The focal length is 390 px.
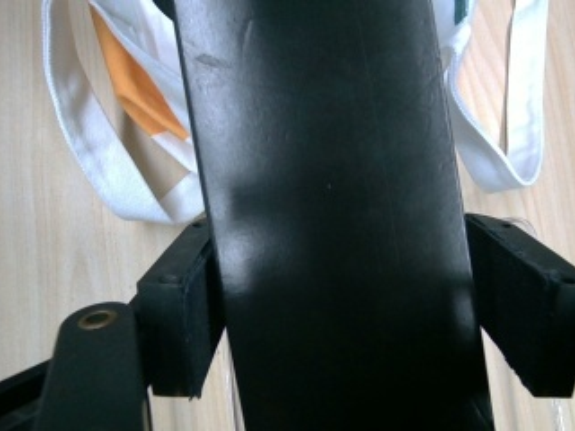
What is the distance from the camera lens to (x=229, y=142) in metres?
0.071

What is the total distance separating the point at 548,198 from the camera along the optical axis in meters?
0.277

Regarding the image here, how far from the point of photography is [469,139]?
200mm

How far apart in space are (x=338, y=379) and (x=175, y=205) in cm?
18.1

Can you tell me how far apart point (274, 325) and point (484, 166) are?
186 mm

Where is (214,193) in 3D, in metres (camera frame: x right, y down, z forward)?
(-0.013, -0.004, 0.072)

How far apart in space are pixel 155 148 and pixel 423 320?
0.211 m

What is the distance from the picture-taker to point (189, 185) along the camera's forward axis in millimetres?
240

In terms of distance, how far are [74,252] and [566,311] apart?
240 millimetres

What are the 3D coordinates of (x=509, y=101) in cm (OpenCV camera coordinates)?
(16.6, -8.5, 28.0)

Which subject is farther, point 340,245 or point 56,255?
point 56,255

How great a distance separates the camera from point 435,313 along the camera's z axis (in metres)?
0.070

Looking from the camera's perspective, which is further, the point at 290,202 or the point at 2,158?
the point at 2,158

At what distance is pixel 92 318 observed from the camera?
68 mm

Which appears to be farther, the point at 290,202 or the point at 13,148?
the point at 13,148

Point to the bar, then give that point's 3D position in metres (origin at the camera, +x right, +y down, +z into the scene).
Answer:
(329, 162), at (0.008, -0.009, 0.070)

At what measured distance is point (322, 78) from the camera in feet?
0.225

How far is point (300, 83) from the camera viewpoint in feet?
0.226
